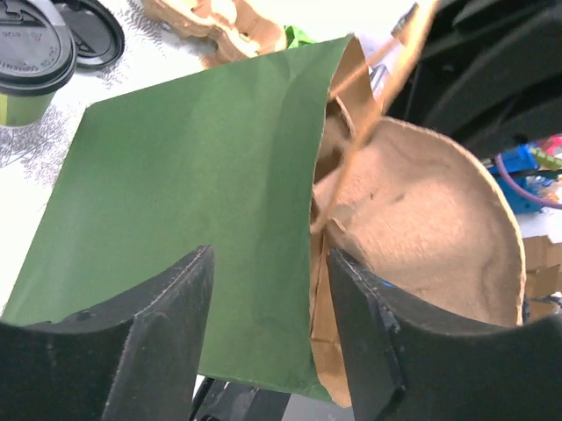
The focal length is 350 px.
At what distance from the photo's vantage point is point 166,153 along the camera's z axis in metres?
0.241

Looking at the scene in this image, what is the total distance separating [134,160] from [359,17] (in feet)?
2.298

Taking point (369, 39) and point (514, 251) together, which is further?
point (369, 39)

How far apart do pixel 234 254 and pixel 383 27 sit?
2.522 feet

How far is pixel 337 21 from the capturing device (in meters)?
0.742

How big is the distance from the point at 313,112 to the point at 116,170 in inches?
7.01

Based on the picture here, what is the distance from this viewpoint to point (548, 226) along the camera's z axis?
5.710 feet

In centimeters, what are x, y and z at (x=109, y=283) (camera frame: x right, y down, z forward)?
(-11.0, 4.7, 22.9)

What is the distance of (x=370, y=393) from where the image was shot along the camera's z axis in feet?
0.285

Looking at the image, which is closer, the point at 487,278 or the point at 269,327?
the point at 487,278

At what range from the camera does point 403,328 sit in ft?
0.216

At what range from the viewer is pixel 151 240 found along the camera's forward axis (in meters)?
0.220

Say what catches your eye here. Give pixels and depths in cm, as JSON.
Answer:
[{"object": "takeout coffee cup", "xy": [26, 74], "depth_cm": 25.0}]

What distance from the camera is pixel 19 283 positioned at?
0.972 feet

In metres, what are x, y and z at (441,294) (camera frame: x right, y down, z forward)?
(0.057, 0.028, 0.117)

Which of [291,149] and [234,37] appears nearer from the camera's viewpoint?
[291,149]

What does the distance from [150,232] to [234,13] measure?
37.9 cm

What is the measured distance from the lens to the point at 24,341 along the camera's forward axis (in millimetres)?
42
